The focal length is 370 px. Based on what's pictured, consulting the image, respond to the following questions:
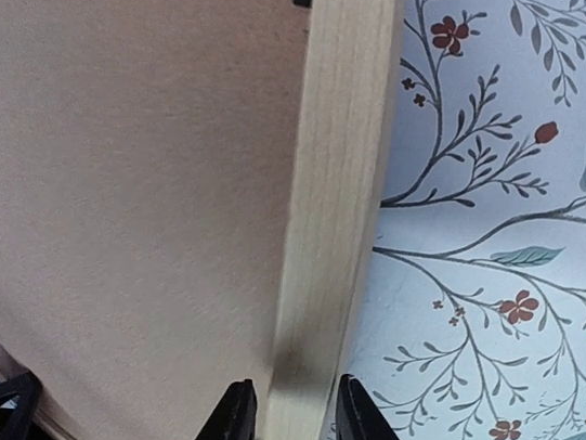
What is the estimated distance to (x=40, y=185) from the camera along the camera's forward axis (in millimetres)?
159

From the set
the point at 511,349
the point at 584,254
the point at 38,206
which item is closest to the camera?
the point at 584,254

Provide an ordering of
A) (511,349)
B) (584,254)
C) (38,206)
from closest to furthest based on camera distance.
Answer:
(584,254) < (511,349) < (38,206)

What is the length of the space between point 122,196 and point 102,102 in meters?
0.042

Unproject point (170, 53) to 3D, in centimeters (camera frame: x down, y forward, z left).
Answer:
(-6.3, 12.5, 4.6)

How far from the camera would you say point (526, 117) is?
10.6cm

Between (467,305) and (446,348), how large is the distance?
22 mm

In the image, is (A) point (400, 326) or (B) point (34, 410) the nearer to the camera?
(A) point (400, 326)

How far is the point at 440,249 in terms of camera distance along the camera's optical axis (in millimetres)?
130

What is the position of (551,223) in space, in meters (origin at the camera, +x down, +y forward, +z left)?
(0.002, 0.113, -0.095)

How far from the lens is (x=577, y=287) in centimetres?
11.6

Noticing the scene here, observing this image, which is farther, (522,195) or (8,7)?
(8,7)

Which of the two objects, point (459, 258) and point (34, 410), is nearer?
point (459, 258)

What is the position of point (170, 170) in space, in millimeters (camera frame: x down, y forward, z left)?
(-19, 135, 47)

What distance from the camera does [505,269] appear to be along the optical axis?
0.407 feet

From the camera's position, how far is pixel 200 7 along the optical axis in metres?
0.118

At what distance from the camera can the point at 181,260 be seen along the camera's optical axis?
0.469 ft

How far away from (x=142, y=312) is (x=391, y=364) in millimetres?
114

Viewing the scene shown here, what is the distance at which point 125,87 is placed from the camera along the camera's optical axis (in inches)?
5.25

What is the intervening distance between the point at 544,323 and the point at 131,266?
178mm

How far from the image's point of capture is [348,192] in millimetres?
91

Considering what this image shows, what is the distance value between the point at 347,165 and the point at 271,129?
0.041m

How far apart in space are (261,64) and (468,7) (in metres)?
0.075
